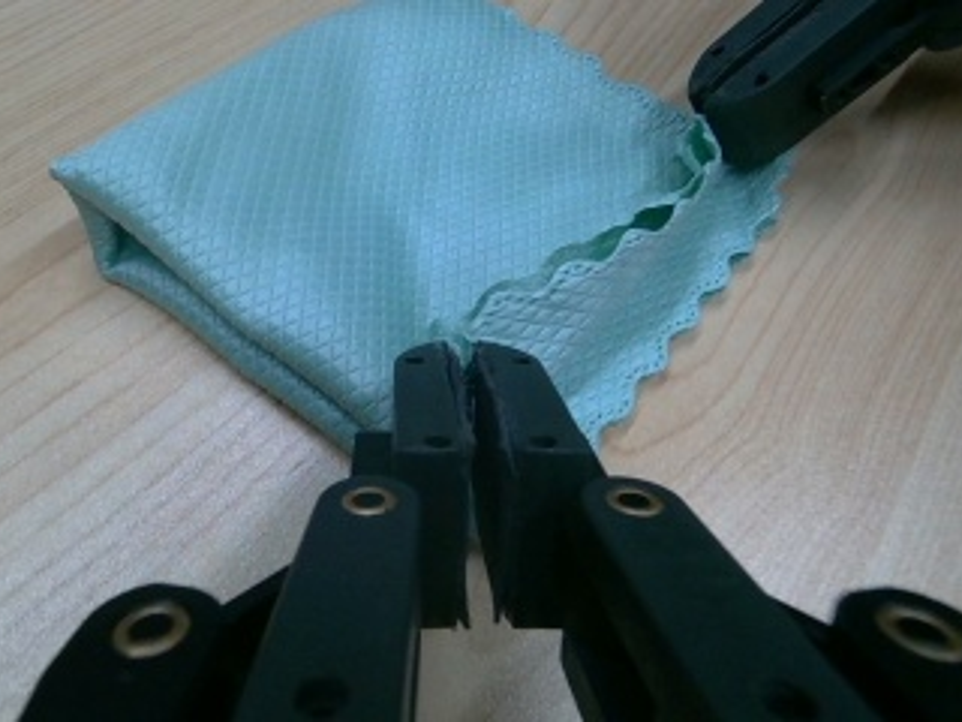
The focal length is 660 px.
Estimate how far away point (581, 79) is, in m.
0.173
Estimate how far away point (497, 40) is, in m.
0.176
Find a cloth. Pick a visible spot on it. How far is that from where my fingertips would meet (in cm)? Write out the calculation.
Where the fingertips would meet: at (452, 405), depth ≈ 11.4 cm
Cloth: at (407, 188), depth ≈ 14.6 cm
Forward = object depth - fingertip depth = 14.6 - 11.4 = 3.2 cm
Right of the fingertips ≈ -0.7 cm
Down from the fingertips ≈ -4.6 cm
Distance = √(forward² + right² + down²) = √(3.2² + (-0.7)² + (-4.6)²) = 5.6 cm
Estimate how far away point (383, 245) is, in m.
0.128
